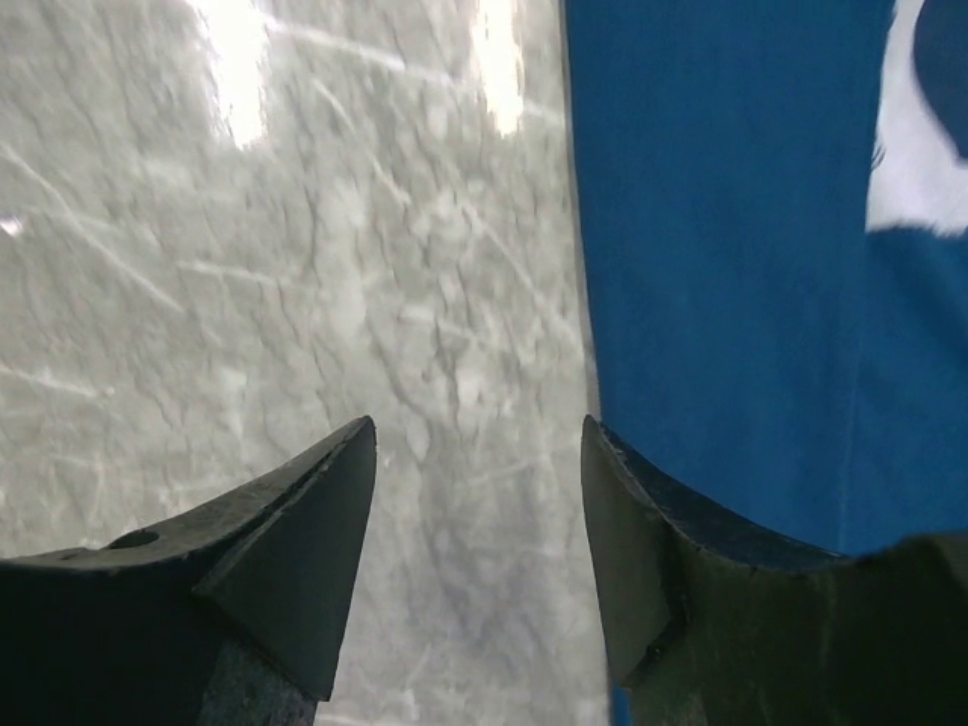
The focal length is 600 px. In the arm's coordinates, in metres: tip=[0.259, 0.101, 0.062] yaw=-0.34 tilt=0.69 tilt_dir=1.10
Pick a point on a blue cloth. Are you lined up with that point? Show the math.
Blue cloth: pixel (781, 339)
Going straight down, the gripper lands at: (465, 384)
Offset right in the image ≈ 0.109 m
Offset up in the image ≈ 0.015 m
Image right, in the arm's axes = (cos(yaw), sin(yaw)) = (cos(-0.34), sin(-0.34)) = (0.943, -0.333)
Image up, in the arm's axes = (-sin(yaw), cos(yaw)) = (0.333, 0.943)
Move = offset right × image right + offset up × image up = 0.109 × (0.943, -0.333) + 0.015 × (0.333, 0.943) = (0.108, -0.022) m
Target = tip + move = (0.259, 0.101) + (0.108, -0.022) = (0.367, 0.079) m
Distance to move = √(0.108² + (-0.022)²) = 0.110 m
Lined up (within 0.02 m)? 0.110 ≥ 0.02, so no
